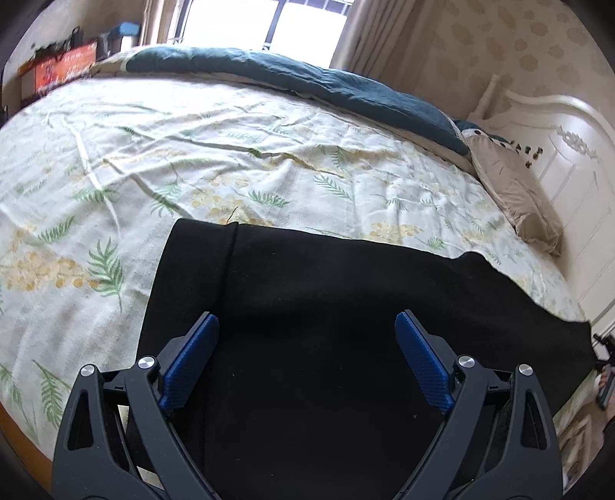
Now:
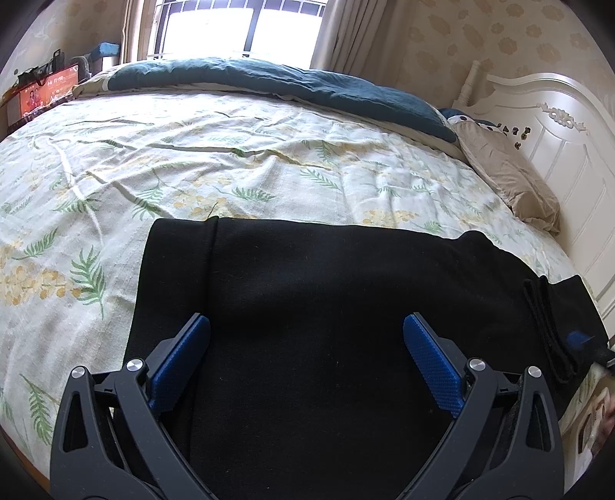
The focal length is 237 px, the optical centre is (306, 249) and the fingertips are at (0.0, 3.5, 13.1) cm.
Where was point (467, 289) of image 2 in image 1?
[463, 306]
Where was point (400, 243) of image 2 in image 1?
[402, 260]
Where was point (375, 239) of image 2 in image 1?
[380, 254]
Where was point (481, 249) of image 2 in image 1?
[478, 270]
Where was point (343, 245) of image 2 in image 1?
[350, 258]
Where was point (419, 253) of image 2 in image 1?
[421, 270]
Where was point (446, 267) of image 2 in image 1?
[444, 286]
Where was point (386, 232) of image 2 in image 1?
[391, 248]
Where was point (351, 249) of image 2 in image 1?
[358, 262]
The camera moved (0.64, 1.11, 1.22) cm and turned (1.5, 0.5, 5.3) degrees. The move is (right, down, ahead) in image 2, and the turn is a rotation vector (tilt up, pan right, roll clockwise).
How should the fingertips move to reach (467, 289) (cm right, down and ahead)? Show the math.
In image 1: (463, 306)
Lens distortion: too large to triangulate
Estimated depth ≈ 14.6 cm
Right of the camera ≈ 12.1 cm
Down from the camera ≈ 3.0 cm
Offset = (right, down, depth) - fingertips = (12.1, 3.0, 14.6) - (0.0, 3.5, 13.1) = (12.1, -0.5, 1.5) cm
Would closing now pinch that exact spot? no
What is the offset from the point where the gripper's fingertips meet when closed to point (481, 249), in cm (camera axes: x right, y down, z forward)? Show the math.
In image 1: (478, 270)
Lens distortion: too large to triangulate
Estimated depth ≈ 19.3 cm
Right of the camera ≈ 17.7 cm
Down from the camera ≈ 0.0 cm
Offset = (right, down, depth) - fingertips = (17.7, 0.0, 19.3) - (0.0, 3.5, 13.1) = (17.7, -3.5, 6.2) cm
Would closing now pinch that exact spot? no
